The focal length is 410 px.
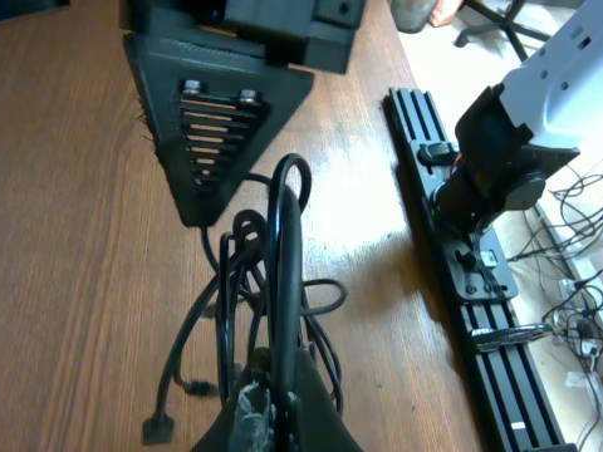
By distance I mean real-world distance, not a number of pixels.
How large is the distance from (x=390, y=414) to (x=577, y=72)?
297mm

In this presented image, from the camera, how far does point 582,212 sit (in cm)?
149.9

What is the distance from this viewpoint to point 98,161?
0.420 m

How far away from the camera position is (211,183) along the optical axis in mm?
169

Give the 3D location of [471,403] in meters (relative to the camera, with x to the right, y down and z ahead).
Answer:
(0.156, 0.163, 0.375)

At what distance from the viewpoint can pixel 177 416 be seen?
0.319m

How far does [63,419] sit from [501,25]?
2.580 metres

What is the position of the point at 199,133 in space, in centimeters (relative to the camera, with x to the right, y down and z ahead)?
(-3.8, -3.4, 15.0)

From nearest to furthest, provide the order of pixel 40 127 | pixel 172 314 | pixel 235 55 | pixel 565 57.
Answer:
pixel 235 55 < pixel 565 57 < pixel 172 314 < pixel 40 127

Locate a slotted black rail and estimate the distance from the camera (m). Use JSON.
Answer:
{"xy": [454, 264], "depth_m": 0.415}

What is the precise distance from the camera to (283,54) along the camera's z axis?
13.3 cm

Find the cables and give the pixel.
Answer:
(246,283)

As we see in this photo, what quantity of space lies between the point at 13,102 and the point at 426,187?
0.465 metres

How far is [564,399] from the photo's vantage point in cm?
128.3

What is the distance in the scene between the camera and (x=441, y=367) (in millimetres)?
386

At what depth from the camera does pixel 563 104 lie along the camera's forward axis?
0.284m

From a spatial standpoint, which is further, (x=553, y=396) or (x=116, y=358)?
(x=553, y=396)

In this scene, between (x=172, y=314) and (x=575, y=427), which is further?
(x=575, y=427)

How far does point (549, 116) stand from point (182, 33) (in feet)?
0.889
